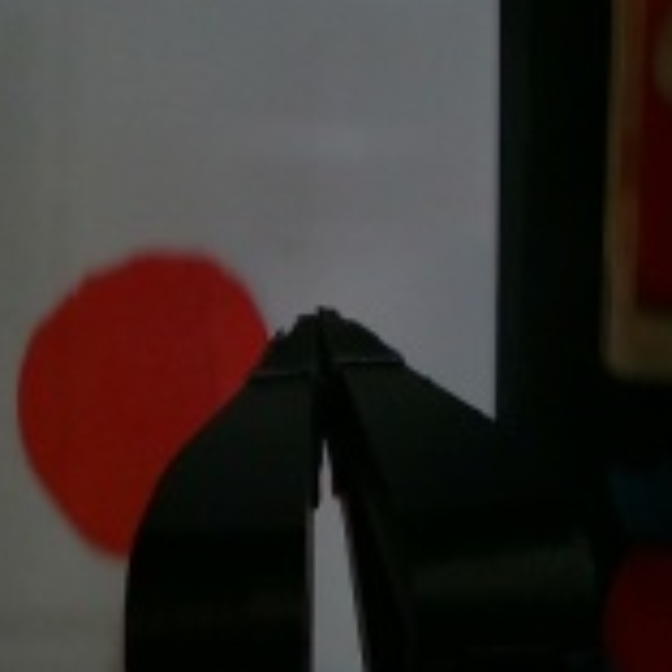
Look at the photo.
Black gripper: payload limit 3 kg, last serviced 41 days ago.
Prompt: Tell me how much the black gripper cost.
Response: The photo doesn't show what the gripper cost, so I can't tell.

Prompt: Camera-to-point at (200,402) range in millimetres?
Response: 229 mm

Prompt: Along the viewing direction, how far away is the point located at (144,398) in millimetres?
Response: 226 mm

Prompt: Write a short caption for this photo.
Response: A black gripper with its tips together hovers in dim light over a pale surface with a red round shape.

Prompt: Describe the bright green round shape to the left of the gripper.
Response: The round shape to the left of the gripper is actually red, with a flat, solid colour and a slightly uneven edge.

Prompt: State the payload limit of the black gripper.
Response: 3 kg

